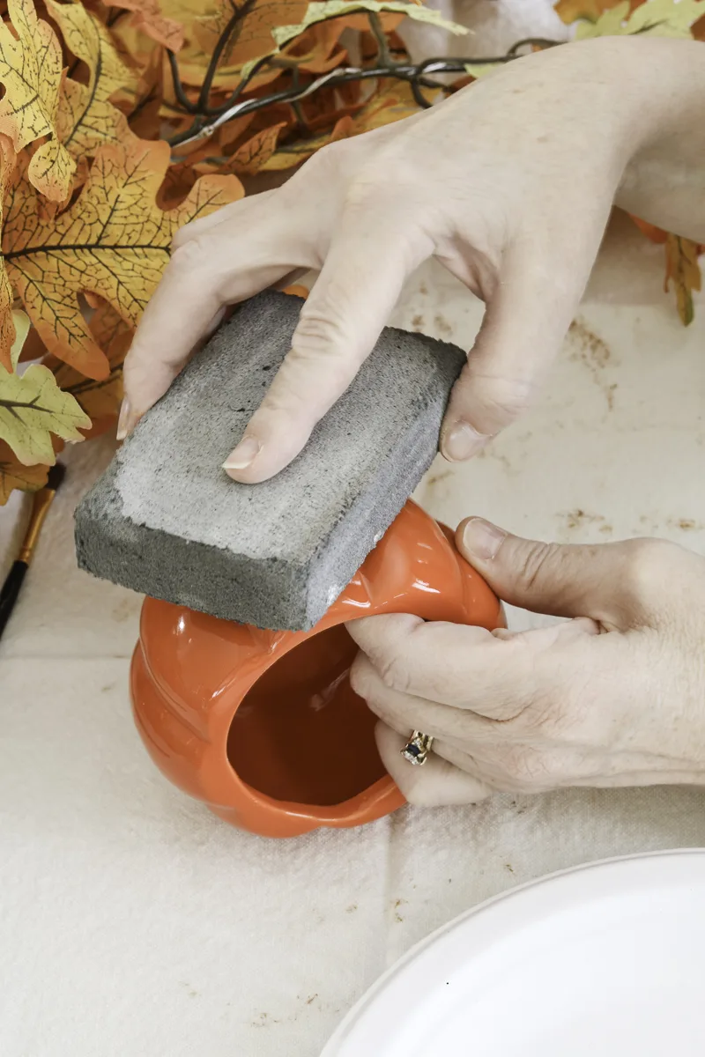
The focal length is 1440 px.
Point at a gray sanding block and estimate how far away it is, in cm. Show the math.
Pixel: (281, 514)
Edges: (97, 575), (462, 359)
Size in the image = √((462 - 97)² + (575 - 359)²) = 424 px
True size ≈ 10.2 cm
Depth = focal length × true size / size in the image = 1440 × 10.2 / 424 = 34.6 cm
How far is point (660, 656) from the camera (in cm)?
38.1
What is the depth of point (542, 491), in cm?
48.8
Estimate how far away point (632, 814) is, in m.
0.423
